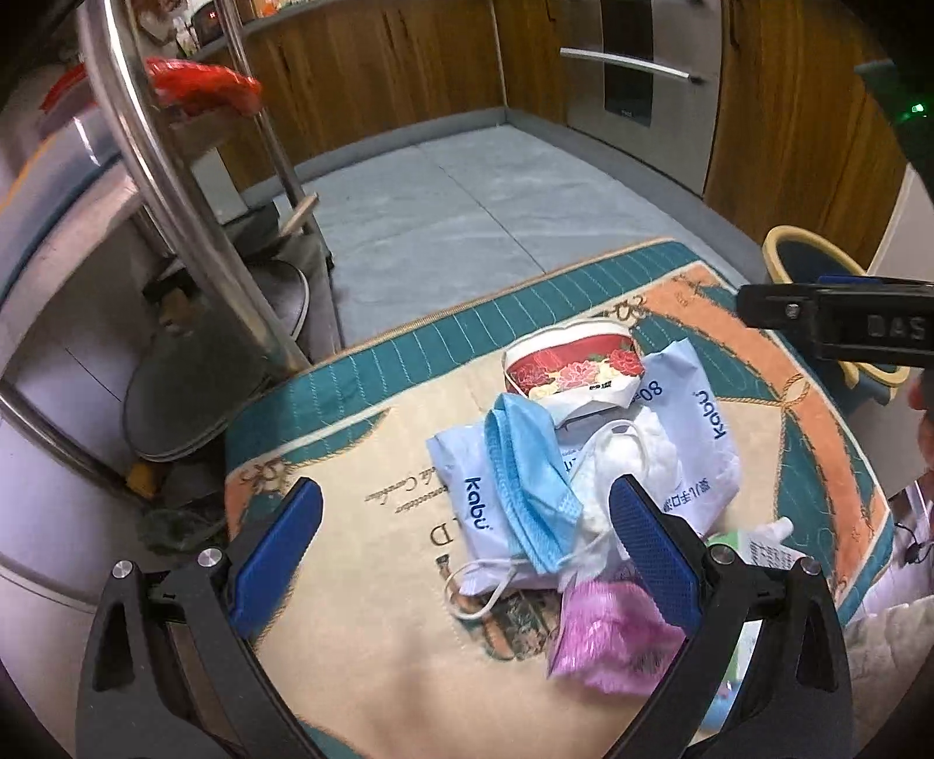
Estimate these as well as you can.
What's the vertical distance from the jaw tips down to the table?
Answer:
Roughly 9.1 centimetres
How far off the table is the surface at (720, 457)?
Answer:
Roughly 3.6 centimetres
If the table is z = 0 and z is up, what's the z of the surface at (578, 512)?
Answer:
Roughly 5.8 centimetres
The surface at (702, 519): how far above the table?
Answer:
Roughly 1.6 centimetres
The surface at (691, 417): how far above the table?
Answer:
Roughly 3.5 centimetres
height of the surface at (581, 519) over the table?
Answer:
Roughly 5.4 centimetres
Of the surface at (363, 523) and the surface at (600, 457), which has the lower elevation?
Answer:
The surface at (363, 523)
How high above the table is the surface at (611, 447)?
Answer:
Roughly 6.7 centimetres
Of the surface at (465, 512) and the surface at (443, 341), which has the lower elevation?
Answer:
The surface at (443, 341)
